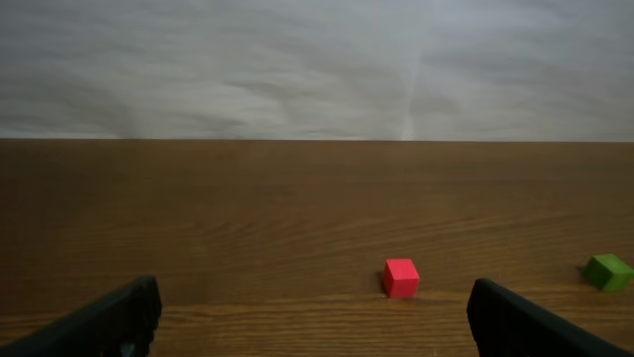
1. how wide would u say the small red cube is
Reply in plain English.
34mm, roughly.
